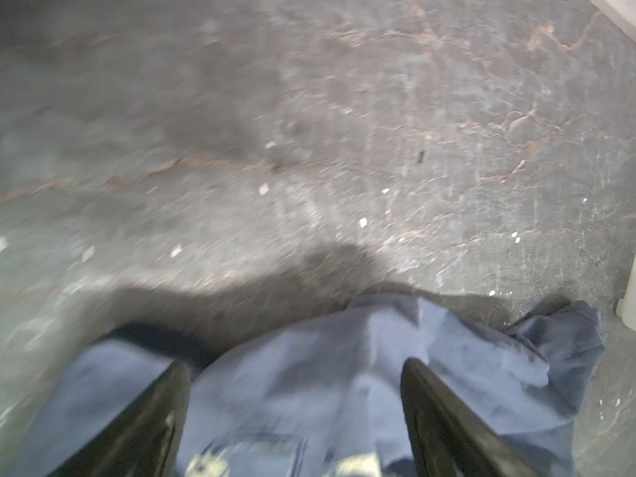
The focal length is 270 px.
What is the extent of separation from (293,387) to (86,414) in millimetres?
94

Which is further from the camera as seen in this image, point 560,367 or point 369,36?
point 560,367

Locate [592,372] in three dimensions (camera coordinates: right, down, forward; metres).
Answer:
(0.240, 0.110, 0.261)

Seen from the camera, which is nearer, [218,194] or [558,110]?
[218,194]

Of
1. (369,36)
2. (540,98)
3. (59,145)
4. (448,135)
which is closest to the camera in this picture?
(59,145)

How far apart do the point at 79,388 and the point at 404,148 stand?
0.22m

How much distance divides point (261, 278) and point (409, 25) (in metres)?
0.19

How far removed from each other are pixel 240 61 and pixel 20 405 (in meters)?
0.20

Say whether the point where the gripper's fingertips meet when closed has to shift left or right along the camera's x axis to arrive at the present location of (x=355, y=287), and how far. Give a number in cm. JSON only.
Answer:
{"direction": "right", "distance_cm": 3.5}

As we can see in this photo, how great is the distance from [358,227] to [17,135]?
0.18 metres

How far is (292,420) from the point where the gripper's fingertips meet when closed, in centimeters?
5.2

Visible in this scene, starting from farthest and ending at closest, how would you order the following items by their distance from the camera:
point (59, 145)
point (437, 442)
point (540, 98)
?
1. point (540, 98)
2. point (59, 145)
3. point (437, 442)

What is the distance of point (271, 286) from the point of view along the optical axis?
6.48 inches

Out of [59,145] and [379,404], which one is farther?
[379,404]

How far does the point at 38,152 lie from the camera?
0.11m

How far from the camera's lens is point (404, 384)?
9.4 centimetres

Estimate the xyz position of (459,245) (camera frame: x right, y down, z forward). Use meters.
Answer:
(0.115, 0.005, 0.230)

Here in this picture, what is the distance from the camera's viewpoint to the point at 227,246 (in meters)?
0.15

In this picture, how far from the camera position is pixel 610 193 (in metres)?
0.32

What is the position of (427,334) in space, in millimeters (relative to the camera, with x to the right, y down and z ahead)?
(83, 69, 214)

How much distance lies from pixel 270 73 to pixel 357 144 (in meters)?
0.07

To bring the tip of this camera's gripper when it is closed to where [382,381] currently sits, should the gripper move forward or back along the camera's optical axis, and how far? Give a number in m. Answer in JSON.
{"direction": "forward", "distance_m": 0.050}

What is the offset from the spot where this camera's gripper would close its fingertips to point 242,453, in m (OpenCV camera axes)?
(-0.026, 0.045, 0.029)

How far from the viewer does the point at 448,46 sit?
199mm

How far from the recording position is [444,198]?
0.710ft

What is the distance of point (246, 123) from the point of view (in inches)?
5.74

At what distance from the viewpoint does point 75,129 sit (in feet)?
0.37
